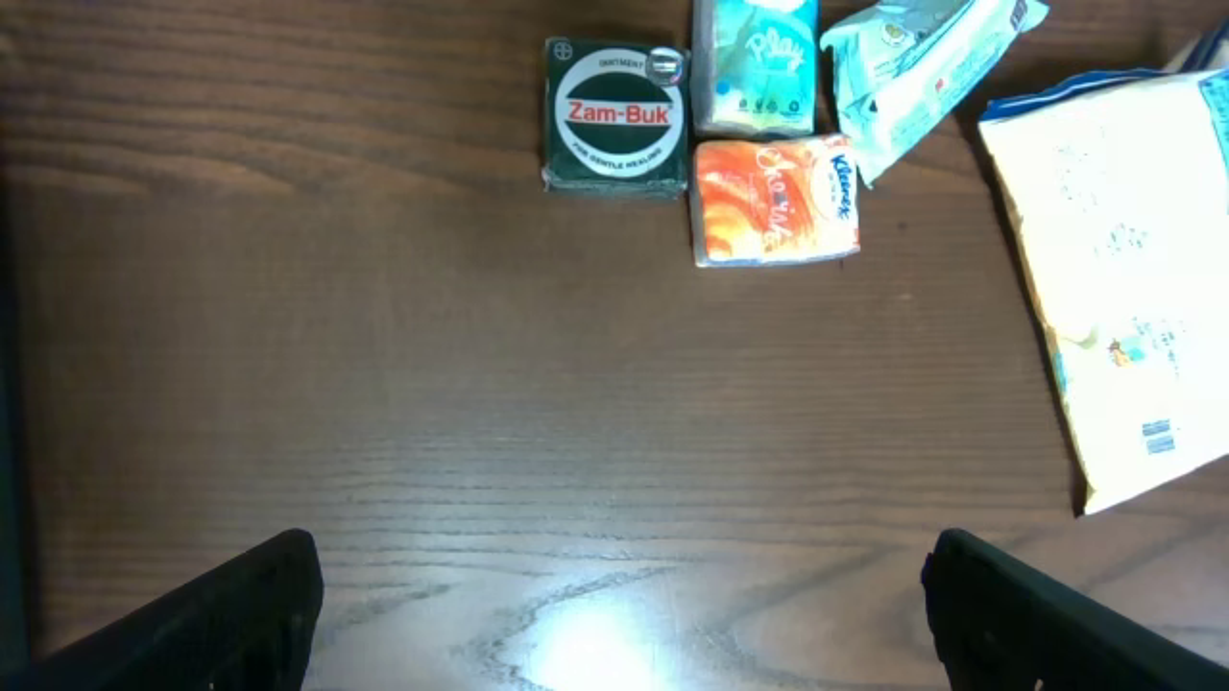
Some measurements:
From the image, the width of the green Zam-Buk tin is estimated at 0.061 m.
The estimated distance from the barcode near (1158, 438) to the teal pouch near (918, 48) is 0.248 m.
